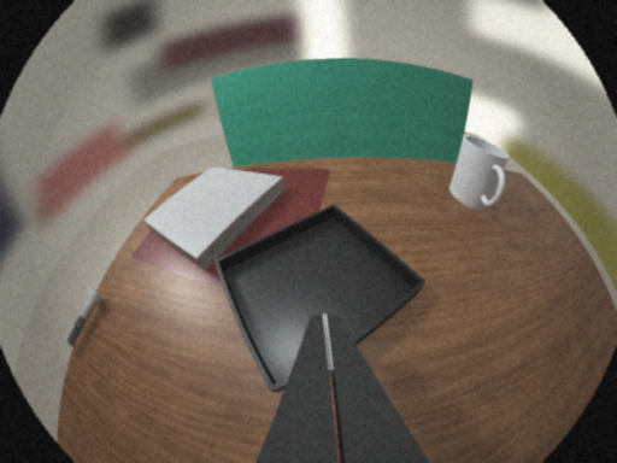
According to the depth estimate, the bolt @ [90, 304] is 15.3 cm from the camera.
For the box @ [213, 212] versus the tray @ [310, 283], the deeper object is the box.
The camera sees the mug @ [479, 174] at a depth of 21.7 cm.
